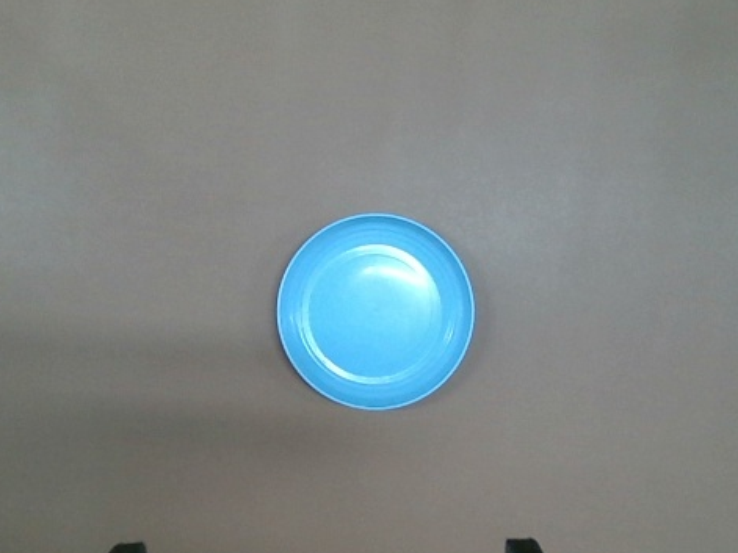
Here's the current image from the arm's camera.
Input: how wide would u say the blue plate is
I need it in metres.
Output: 0.197
